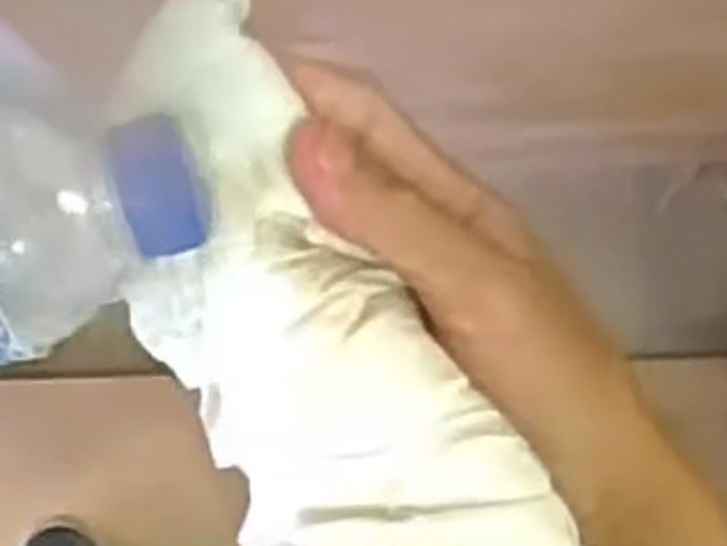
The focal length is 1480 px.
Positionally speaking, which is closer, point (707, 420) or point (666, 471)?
point (666, 471)

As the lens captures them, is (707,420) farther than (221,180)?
Yes

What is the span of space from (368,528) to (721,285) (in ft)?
3.494

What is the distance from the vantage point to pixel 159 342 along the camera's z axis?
370 mm

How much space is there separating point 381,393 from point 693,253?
1051 mm

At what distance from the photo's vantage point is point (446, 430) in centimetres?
34.3

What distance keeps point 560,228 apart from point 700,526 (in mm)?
997

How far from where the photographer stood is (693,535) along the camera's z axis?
0.365 m

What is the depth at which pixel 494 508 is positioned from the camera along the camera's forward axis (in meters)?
0.337

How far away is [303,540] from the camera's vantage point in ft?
1.124

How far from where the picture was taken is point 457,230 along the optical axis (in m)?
0.373

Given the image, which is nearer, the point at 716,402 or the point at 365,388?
the point at 365,388

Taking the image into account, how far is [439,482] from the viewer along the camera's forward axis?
1.119ft

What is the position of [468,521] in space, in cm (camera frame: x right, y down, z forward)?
(2.4, 5.7, 33.8)

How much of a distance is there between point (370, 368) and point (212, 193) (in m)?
0.056

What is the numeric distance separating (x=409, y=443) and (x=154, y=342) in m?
0.071

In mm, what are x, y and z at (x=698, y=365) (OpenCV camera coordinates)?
(303, 84, 1331)

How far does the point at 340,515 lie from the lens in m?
0.342

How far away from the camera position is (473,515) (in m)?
0.338

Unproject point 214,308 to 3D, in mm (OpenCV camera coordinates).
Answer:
(-36, 9, 358)
